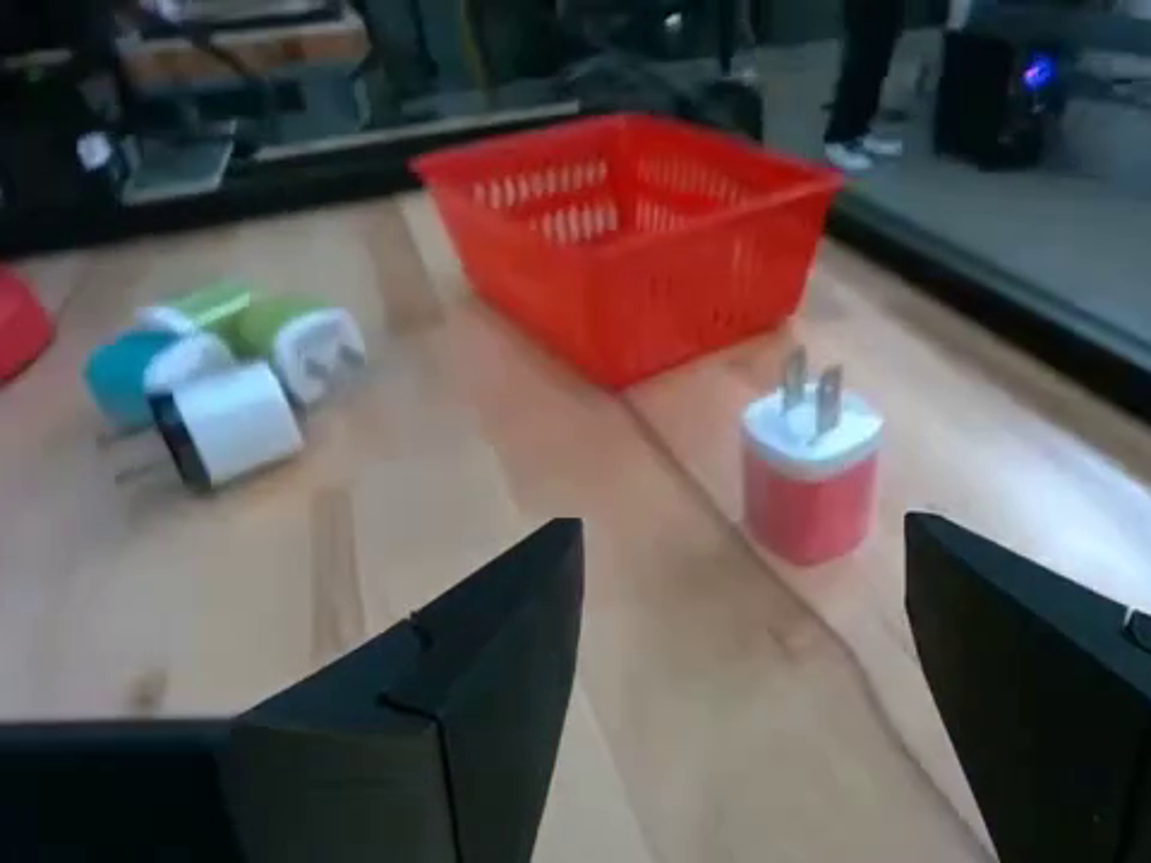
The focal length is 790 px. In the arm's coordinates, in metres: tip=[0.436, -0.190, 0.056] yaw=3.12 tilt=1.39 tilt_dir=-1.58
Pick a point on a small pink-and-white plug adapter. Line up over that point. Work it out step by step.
Small pink-and-white plug adapter: pixel (811, 483)
Where the gripper would land: (772, 832)
Gap right in the image ~ 0.016 m
Gap up in the image ~ 0.067 m
Image right, in the arm's axes = (cos(yaw), sin(yaw)) = (cos(3.12), sin(3.12)) = (-1.000, 0.022)
Image up, in the arm's axes = (-sin(yaw), cos(yaw)) = (-0.022, -1.000)
Move = gap right * image right + gap up * image up = 0.016 * (-1.000, 0.022) + 0.067 * (-0.022, -1.000) = (-0.017, -0.067) m
New position = tip + move = (0.436, -0.190) + (-0.017, -0.067) = (0.419, -0.257) m
Length of the move = sqrt((-0.017)**2 + (-0.067)**2) = 0.069 m
Lined up already (within 0.02 m)? 0.069 >= 0.02, so no
